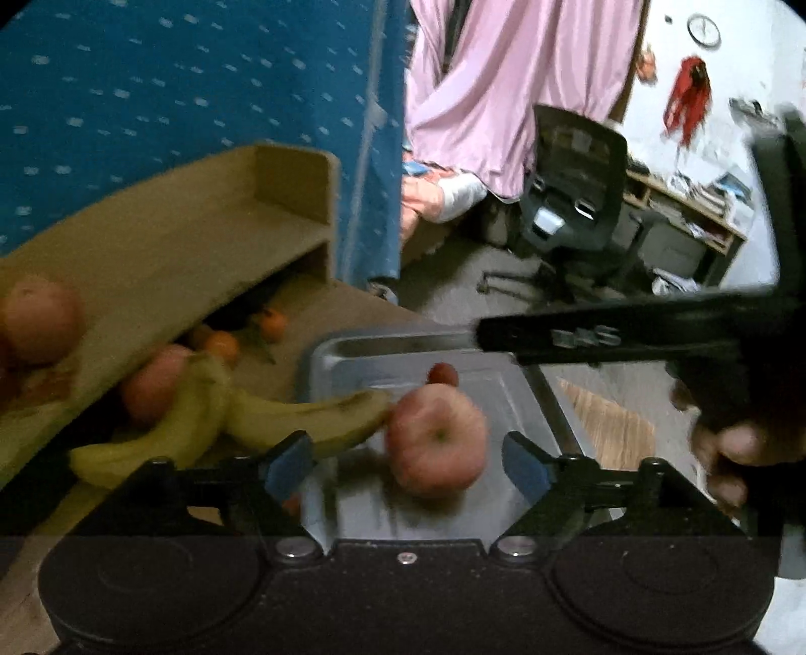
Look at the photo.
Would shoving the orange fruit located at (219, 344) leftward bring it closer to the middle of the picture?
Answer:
no
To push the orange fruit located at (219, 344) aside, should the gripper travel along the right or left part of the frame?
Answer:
left
